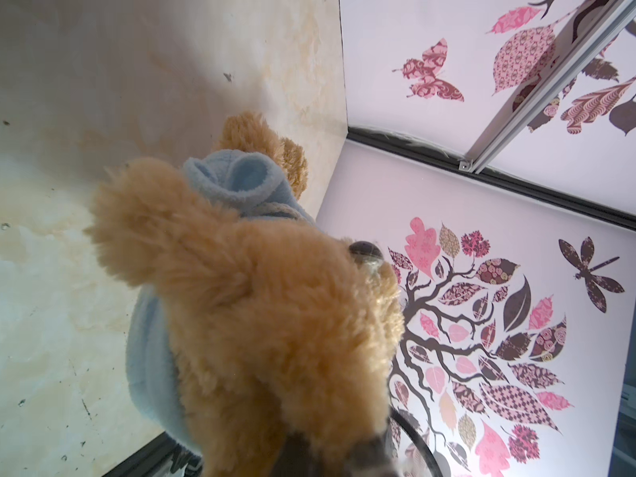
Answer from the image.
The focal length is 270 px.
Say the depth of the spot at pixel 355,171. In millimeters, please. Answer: 892 mm
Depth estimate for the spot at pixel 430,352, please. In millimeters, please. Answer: 785 mm
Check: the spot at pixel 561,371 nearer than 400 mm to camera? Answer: no
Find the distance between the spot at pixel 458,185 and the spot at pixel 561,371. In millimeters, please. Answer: 567 mm
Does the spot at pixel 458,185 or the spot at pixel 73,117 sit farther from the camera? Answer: the spot at pixel 458,185
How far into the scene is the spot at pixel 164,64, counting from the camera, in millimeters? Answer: 205 mm
